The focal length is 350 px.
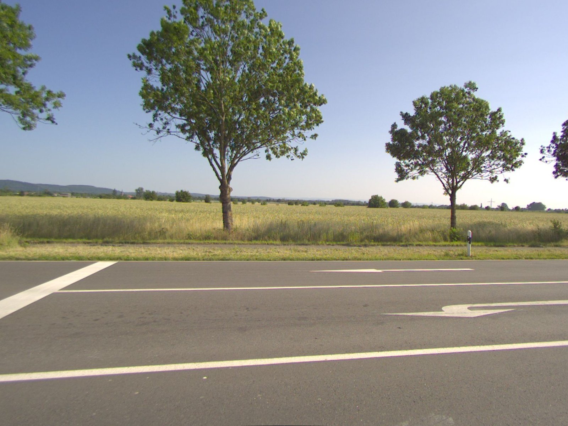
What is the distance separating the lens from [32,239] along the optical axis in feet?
53.0

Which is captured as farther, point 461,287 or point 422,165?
point 422,165

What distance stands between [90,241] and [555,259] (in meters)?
19.1

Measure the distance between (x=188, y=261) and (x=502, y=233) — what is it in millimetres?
22884

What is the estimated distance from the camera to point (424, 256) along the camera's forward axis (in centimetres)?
1254

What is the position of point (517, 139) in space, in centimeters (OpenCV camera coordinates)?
(1421, -431, 2118)

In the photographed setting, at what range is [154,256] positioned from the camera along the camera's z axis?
1043cm

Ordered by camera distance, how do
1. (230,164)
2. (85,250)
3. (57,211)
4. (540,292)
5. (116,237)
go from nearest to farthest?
(540,292)
(85,250)
(116,237)
(230,164)
(57,211)

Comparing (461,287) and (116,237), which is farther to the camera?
(116,237)

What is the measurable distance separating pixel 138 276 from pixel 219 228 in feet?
39.0

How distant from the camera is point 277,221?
80.5 ft

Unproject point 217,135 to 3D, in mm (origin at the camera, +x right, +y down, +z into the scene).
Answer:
(-3462, -3826, 18101)

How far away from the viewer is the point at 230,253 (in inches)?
459

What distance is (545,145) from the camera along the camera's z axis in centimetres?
2646

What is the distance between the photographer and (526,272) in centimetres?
921

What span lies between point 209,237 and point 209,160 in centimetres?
452

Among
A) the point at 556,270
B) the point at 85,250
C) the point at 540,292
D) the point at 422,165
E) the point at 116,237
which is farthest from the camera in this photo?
the point at 422,165

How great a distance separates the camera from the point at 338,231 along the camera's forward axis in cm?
2069

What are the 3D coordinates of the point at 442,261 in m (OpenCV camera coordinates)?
(4.97, 1.47, 10.96)

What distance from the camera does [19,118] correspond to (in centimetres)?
1854

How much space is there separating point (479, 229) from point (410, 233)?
17.3ft

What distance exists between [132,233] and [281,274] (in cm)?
1299

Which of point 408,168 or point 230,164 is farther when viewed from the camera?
point 408,168
